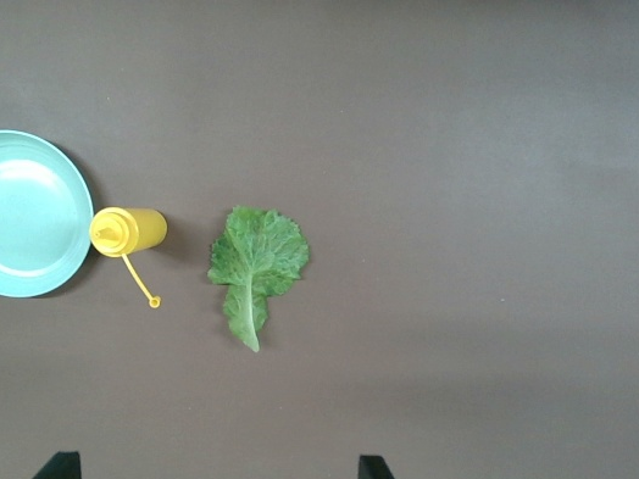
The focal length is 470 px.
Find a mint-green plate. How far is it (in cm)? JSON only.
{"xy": [10, 201], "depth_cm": 57.8}
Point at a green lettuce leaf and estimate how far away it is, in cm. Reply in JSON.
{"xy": [261, 250], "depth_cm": 57.4}
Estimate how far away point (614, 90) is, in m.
0.54
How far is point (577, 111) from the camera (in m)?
0.55
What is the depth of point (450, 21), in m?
0.53
